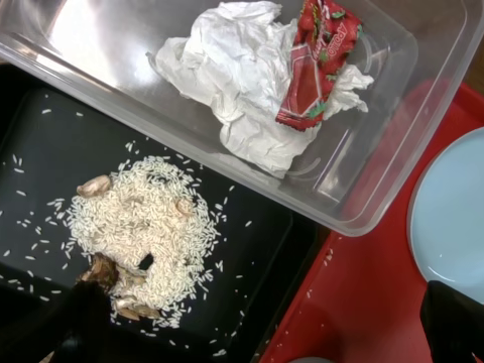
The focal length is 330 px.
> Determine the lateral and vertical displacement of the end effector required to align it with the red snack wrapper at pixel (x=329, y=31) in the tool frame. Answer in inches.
It's 2.1in to the right and 2.6in up.
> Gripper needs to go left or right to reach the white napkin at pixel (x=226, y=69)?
Left, as far as I can tell.
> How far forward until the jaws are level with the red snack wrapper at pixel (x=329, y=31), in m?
It's 0.226m.
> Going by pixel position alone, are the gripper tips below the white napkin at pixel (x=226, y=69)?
Yes.
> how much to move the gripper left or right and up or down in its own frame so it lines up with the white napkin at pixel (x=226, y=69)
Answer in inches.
You'd move 1.2in to the left and 1.5in up.
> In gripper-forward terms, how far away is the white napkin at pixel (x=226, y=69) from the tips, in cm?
Around 20.1cm to go.
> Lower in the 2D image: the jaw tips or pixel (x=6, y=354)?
Pixel (x=6, y=354) is lower in the 2D image.
